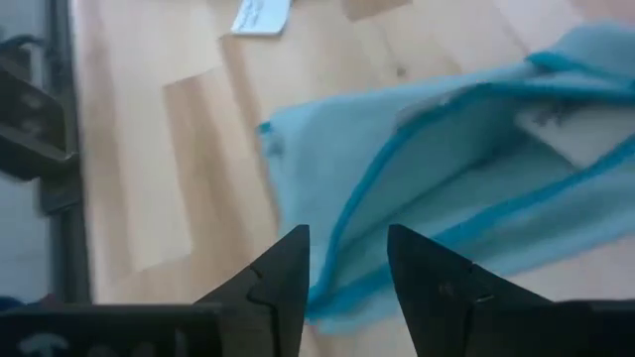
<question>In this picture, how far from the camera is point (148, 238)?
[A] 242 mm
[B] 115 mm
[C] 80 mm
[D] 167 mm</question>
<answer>[D] 167 mm</answer>
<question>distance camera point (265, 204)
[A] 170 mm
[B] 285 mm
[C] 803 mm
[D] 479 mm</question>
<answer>[A] 170 mm</answer>
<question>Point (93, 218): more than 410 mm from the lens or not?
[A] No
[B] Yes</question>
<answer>[A] No</answer>
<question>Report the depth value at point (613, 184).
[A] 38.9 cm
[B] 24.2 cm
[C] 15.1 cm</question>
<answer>[C] 15.1 cm</answer>
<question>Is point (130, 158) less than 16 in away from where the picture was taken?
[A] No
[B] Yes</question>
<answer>[B] Yes</answer>
